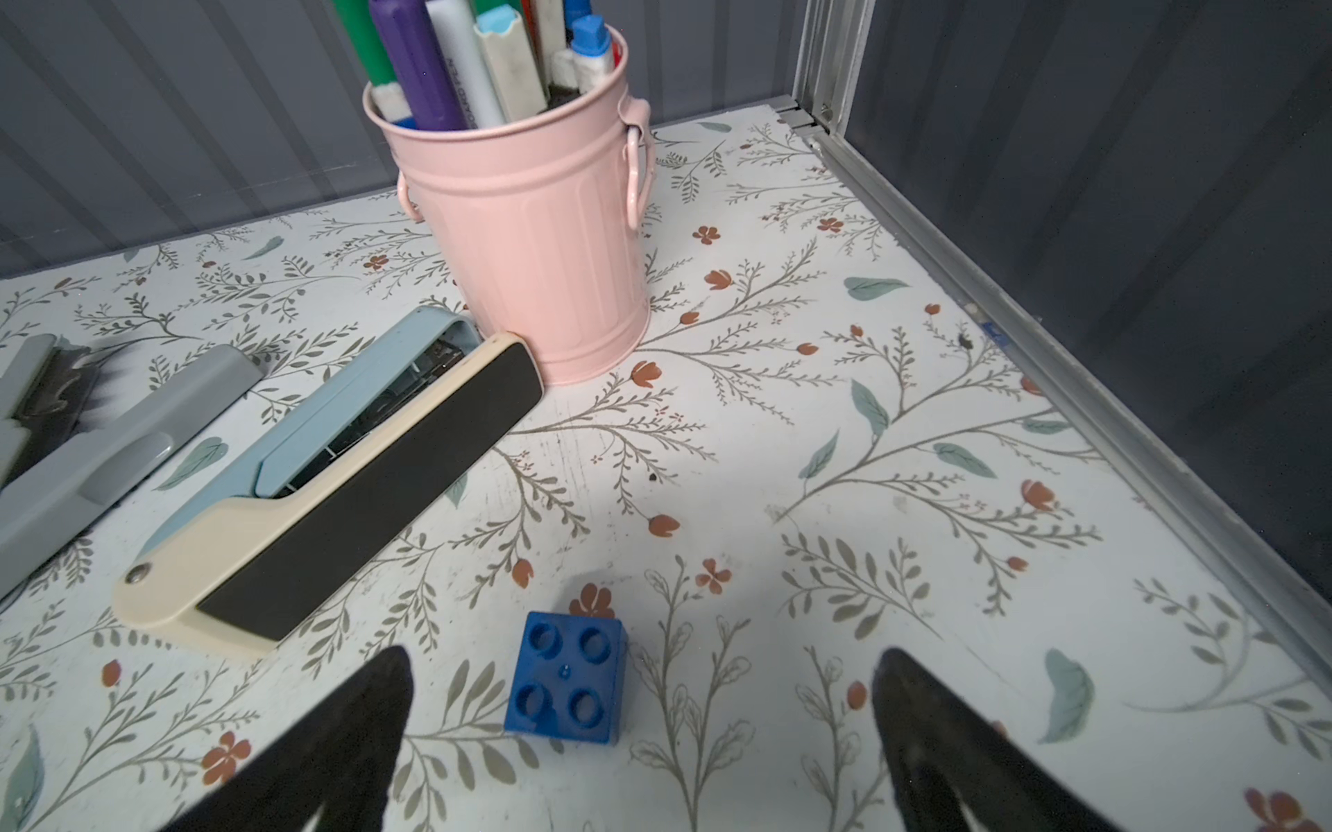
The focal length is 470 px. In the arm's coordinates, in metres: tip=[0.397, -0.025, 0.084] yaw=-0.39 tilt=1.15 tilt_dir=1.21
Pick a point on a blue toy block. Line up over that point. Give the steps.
Blue toy block: at (566, 688)
Spot straight below the gripper: (661, 727)
Error right in the image ≈ -0.027 m
Error up in the image ≈ 0.006 m
Image right, in the arm's axes = (cos(yaw), sin(yaw)) = (cos(-0.39), sin(-0.39)) = (0.925, -0.380)
Image up, in the arm's axes = (-sin(yaw), cos(yaw)) = (0.380, 0.925)
Move = error right × image right + error up × image up = -0.027 × (0.925, -0.380) + 0.006 × (0.380, 0.925) = (-0.023, 0.016) m
New position = tip + move = (0.397, -0.025) + (-0.023, 0.016) = (0.374, -0.009) m
Distance to move = √((-0.023)² + 0.016²) = 0.028 m
Lined up before moving (within 0.02 m)? 0.028 ≥ 0.02, so no
